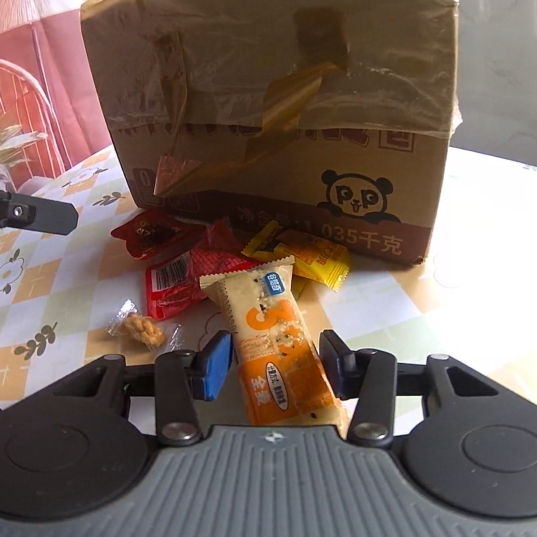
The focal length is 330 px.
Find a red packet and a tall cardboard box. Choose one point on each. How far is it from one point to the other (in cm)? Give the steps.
Red packet: pixel (172, 289), depth ≈ 22.9 cm
Tall cardboard box: pixel (294, 97), depth ≈ 14.8 cm
Gap across the image ≈ 13.2 cm
Depth gap = 22.9 − 14.8 = 8.1 cm
Total distance = √(gap across the image² + depth gap²) = √(13.2² + 8.1²) = 15.5 cm
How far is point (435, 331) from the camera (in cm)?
17.4
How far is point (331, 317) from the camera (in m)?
0.20
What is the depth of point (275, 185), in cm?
22.8
